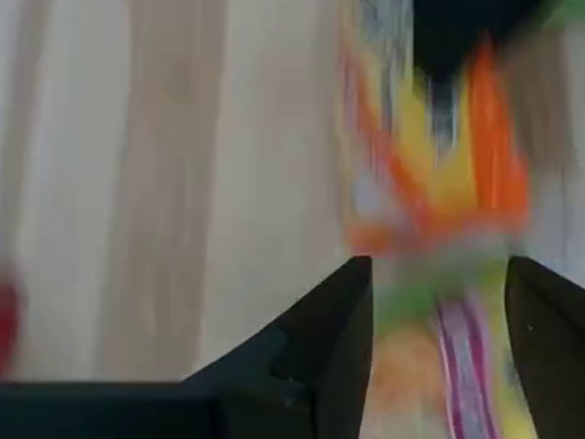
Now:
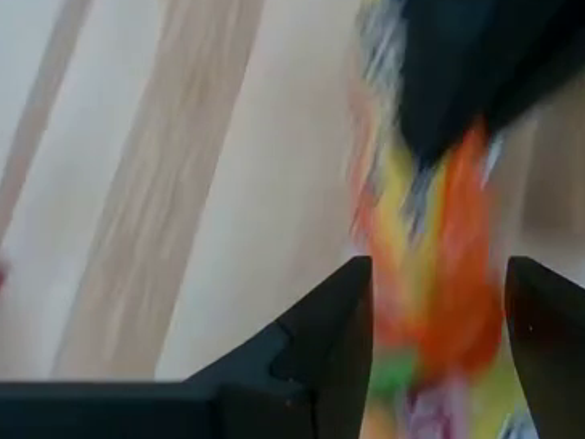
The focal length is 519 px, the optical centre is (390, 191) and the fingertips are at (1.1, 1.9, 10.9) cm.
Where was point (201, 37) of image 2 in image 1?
[173, 34]
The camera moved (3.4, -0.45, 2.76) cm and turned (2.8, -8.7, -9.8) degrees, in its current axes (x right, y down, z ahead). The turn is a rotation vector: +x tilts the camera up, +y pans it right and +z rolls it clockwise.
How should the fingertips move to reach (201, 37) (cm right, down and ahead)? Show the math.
In image 1: (173, 34)
Lens distortion: small
Without the rotation = (173, 34) rotated by (-2.8, 8.7, 9.8) degrees = (288, 42)
Disparity in x = 288 - 201 = 87 px
Pixels from centre = 288 - 390 = -102 px
Depth = (focal length * move right - pixels from centre * move ahead) / disparity = (519 * 3.4 - (-102) * 2.76) / 87 = (1764.6 - (-281.52)) / 87 = 2046.12 / 87 = 23.5 cm
Right of the camera = (x - centre x) * depth / focal length = (201 - 390) * 23.5 / 519 = -8.6 cm
Down from the camera = (y - centre y) * depth / focal length = (37 - 191) * 23.5 / 519 = -7.0 cm
From the fingertips = (right, down, depth) - fingertips = (-8.6, -7.0, 23.5) - (1.1, 1.9, 10.9) = (-9.7, -8.9, 12.6) cm
Would closing now pinch that exact spot? no
